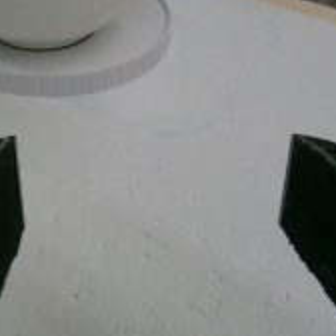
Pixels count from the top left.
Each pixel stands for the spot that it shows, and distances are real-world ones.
distance the spot at (315, 300) and the spot at (315, 97)
14.8 centimeters
distance from camera to the spot at (230, 141)?
25.0 centimeters
Can you estimate how far the spot at (323, 48) is from the spot at (230, 141)?
13.4 centimeters
What depth does the camera see the spot at (323, 48) at?
33.4 centimeters
How far does the spot at (315, 97) lie from the point of view of this shot?
28.9 centimeters
How far is the spot at (274, 176) from where the picture was taken?
23.4 centimeters
How far would I have to move to get from the spot at (274, 176) to the spot at (58, 7) in a straight line?
14.6 centimeters
